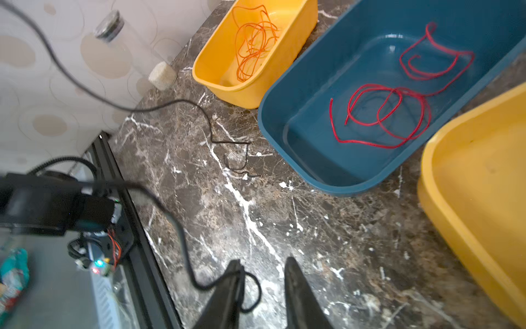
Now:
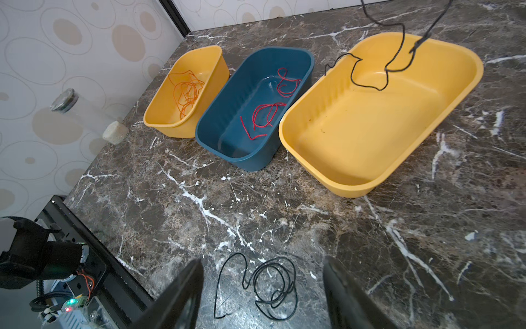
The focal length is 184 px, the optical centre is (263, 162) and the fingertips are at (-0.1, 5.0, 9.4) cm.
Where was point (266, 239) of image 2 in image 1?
[335, 314]
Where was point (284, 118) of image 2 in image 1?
[437, 140]
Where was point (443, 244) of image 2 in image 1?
out of view
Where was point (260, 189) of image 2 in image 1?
[338, 227]
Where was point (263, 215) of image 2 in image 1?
[337, 273]
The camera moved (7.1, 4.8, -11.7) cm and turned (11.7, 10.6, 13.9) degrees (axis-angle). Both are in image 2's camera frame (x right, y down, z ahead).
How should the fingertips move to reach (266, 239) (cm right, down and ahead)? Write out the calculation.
Same point in image 1: (335, 314)
Lens distortion: small
With the camera's turn undone = (335, 314) rotated by (-11.7, -10.6, -13.9) degrees = (351, 351)
Parallax in y = 351 - 239 = 112 px
Pixels from centre = 351 - 162 = 189 px
Depth = (focal length * move down - pixels from centre * move ahead) / parallax = (184 * 4.8 - 189 * (-11.7)) / 112 = (883.2 - (-2211.3)) / 112 = 3094.5 / 112 = 27.6 cm
Right of the camera ≈ 0.5 cm
Down from the camera ≈ 10.8 cm
From the fingertips = (right, down, depth) - fingertips = (0.5, 10.8, 27.6) - (-0.1, 5.0, 9.4) = (0.6, 5.8, 18.2) cm
Would closing now pinch that exact spot? no
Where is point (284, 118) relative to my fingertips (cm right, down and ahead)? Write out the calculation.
Same point in image 1: (437, 140)
Lens distortion: small
With the camera's turn undone = (437, 140) rotated by (-11.7, -10.6, -13.9) degrees = (375, 147)
Parallax in x = 375 - 284 = 91 px
Pixels from centre = 375 - 263 = 112 px
Depth = (focal length * move right - pixels from centre * move ahead) / parallax = (184 * 7.1 - 112 * (-11.7)) / 91 = (1306.4 - (-1310.4)) / 91 = 2616.8 / 91 = 28.8 cm
Right of the camera ≈ 3.4 cm
Down from the camera ≈ -6.5 cm
From the fingertips = (right, down, depth) - fingertips = (3.4, -6.5, 28.8) - (-0.1, 5.0, 9.4) = (3.5, -11.5, 19.4) cm
Would closing now pinch that exact spot? no
